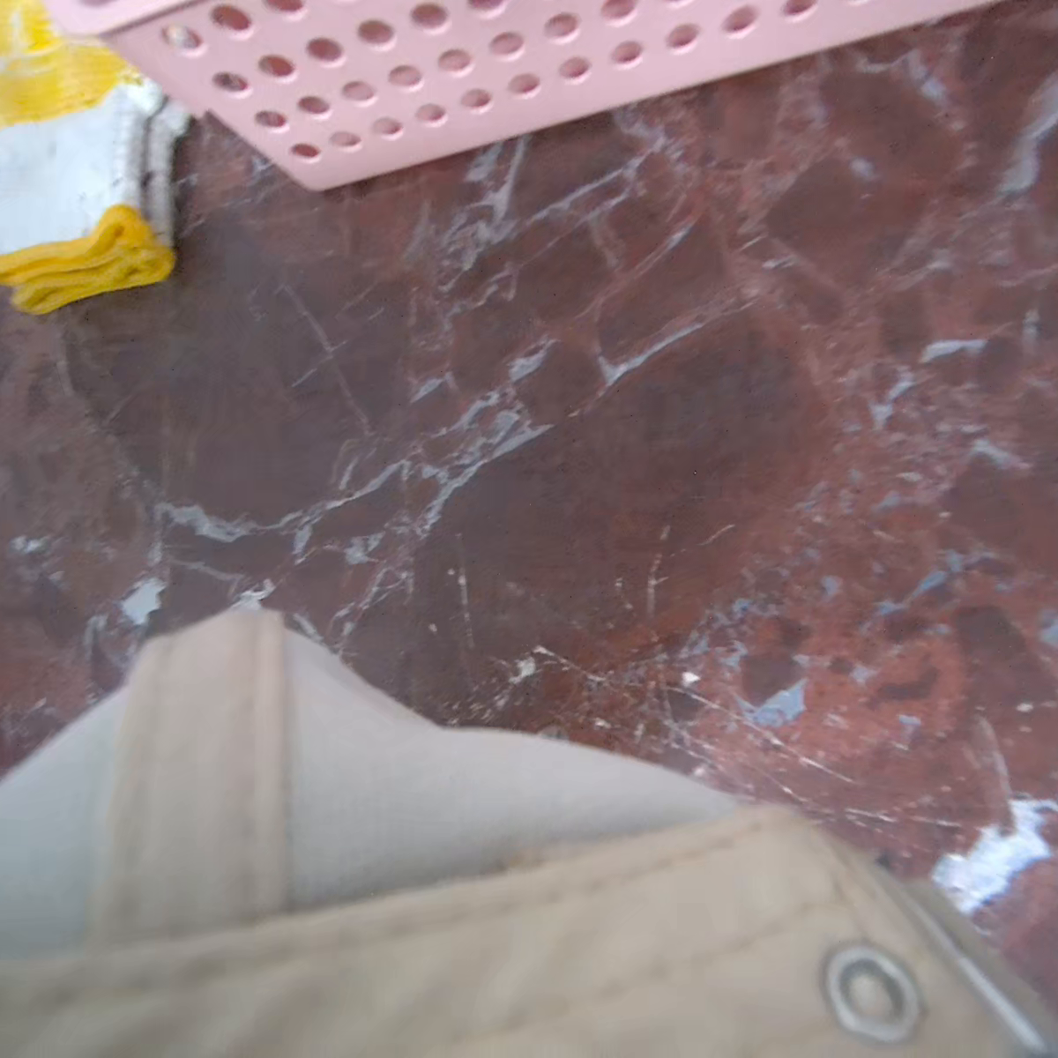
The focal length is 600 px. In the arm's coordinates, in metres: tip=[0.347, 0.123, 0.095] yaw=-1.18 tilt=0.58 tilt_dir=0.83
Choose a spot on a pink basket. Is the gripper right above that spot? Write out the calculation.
Pink basket: at (361, 90)
Spot straight below the gripper: (627, 730)
Error right in the image ~ -0.071 m
Error up in the image ~ 0.173 m
Image right, in the arm's axes = (cos(yaw), sin(yaw)) = (cos(-1.18), sin(-1.18)) = (0.381, -0.925)
Image up, in the arm's axes = (-sin(yaw), cos(yaw)) = (0.925, 0.381)
Move = error right * image right + error up * image up = -0.071 * (0.381, -0.925) + 0.173 * (0.925, 0.381) = (0.133, 0.132) m
Target = tip + move = (0.347, 0.123) + (0.133, 0.132) = (0.480, 0.255) m
Distance to move = sqrt(0.133**2 + 0.132**2) = 0.187 m
Lined up (within 0.02 m)? 0.187 >= 0.02, so no
